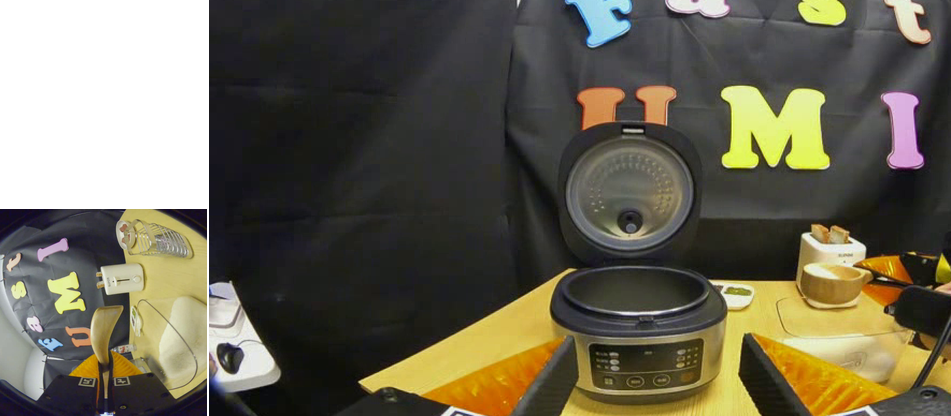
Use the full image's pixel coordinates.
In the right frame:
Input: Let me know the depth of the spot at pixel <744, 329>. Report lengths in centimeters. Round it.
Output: 54 centimeters.
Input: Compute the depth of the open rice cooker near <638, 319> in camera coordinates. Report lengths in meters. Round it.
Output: Estimated at 0.35 meters.
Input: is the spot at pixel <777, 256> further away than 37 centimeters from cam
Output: Yes.
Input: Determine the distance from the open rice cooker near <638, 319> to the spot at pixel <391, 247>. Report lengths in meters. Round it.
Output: approx 0.73 meters
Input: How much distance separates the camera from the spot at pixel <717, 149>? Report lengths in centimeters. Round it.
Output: 91 centimeters.
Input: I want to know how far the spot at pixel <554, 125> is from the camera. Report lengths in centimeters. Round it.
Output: It's roughly 106 centimeters from the lens.
